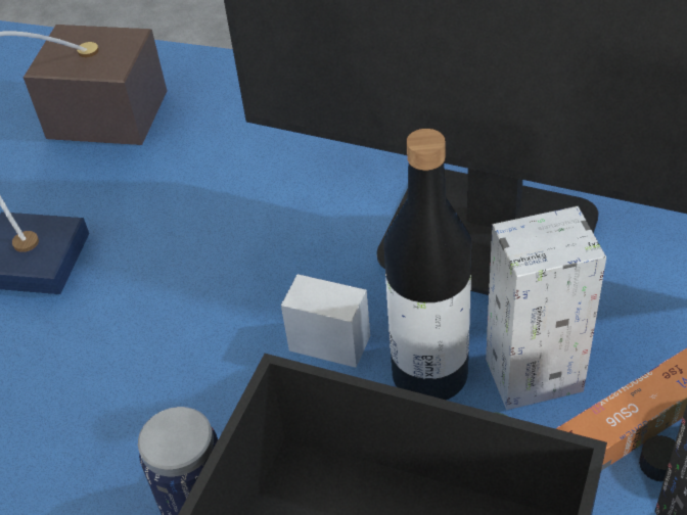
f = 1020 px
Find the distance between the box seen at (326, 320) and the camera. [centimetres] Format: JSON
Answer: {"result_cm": 98.4}
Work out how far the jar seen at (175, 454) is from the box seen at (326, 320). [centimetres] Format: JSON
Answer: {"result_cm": 21.1}
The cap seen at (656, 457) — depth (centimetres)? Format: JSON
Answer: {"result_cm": 90.5}
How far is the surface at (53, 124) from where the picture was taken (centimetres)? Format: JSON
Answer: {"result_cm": 128.4}
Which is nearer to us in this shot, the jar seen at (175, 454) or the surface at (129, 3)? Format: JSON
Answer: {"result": "jar seen at (175, 454)"}
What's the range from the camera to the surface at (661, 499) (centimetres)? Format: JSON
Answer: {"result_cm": 86.7}
